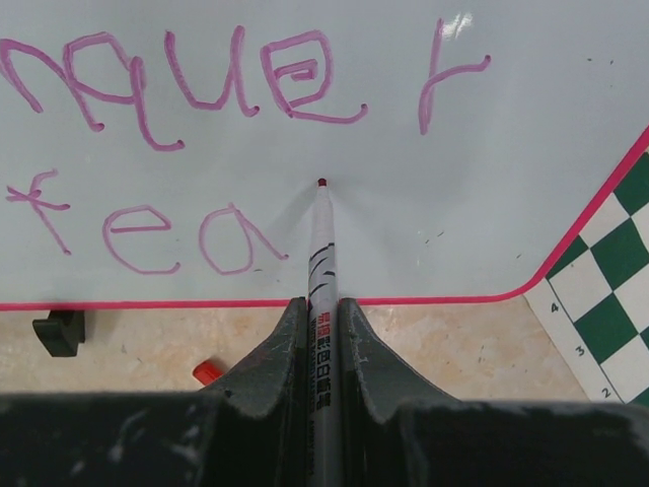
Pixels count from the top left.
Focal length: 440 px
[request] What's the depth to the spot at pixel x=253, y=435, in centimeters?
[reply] 4.1 cm.
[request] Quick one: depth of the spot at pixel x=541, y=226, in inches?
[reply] 8.4 in.
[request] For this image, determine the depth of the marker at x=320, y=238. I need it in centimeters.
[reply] 15.5 cm.
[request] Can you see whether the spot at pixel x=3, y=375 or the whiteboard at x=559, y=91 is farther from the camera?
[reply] The spot at pixel x=3, y=375.
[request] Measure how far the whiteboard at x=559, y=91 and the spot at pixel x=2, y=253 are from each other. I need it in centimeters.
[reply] 24.5 cm.
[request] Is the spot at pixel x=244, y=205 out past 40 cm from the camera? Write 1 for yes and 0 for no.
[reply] 0
